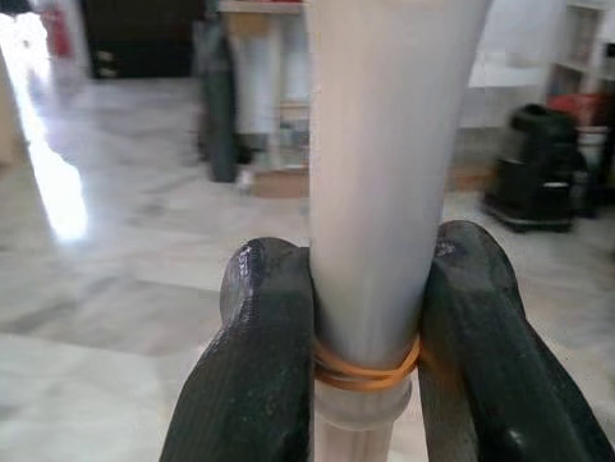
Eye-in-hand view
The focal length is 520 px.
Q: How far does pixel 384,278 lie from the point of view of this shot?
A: It's about 3.1 in away.
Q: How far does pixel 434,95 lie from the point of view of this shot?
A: It's about 2.5 in away.
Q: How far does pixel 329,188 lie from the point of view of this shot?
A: It's about 2.9 in away.
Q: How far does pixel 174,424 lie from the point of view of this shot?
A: It's about 2.5 in away.
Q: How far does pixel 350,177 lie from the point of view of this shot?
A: It's about 2.8 in away.
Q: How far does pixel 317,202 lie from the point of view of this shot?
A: It's about 3.1 in away.
